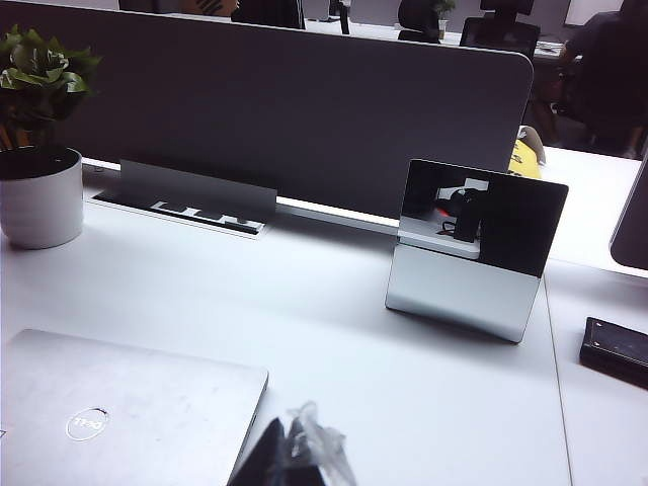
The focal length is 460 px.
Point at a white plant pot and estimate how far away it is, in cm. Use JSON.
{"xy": [42, 186], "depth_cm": 72.1}
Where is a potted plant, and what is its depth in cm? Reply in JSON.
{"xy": [46, 78], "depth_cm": 62.2}
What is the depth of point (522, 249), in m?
0.601
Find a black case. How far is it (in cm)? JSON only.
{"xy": [613, 349], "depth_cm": 62.1}
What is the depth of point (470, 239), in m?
0.621
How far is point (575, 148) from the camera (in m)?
3.298
